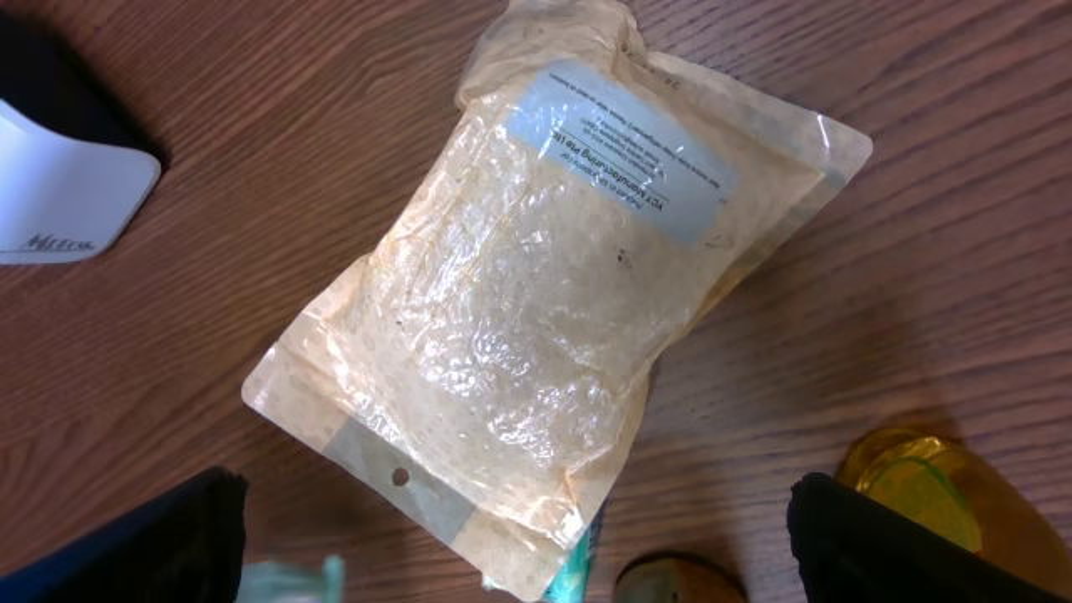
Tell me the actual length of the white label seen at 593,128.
Approximately 76 millimetres.
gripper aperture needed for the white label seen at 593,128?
The white label seen at 593,128: about 32 millimetres.
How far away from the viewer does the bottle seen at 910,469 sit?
It's roughly 195 millimetres from the lens.
